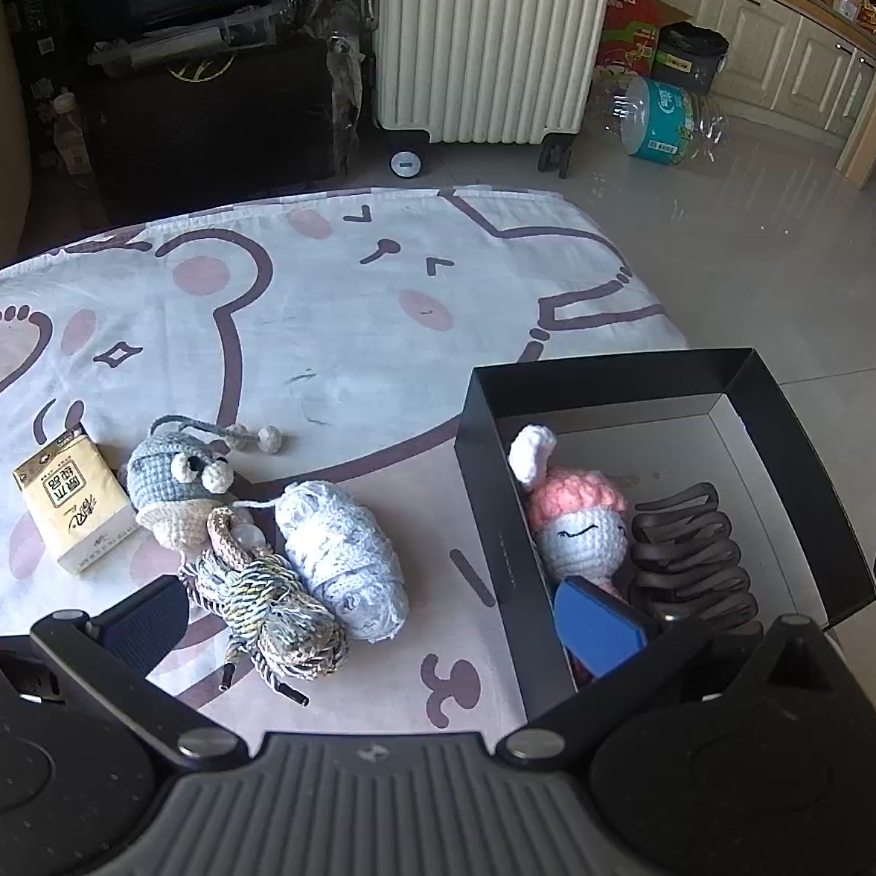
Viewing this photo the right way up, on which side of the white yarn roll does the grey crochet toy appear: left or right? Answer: Left.
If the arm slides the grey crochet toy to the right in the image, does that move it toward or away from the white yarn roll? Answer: Toward.
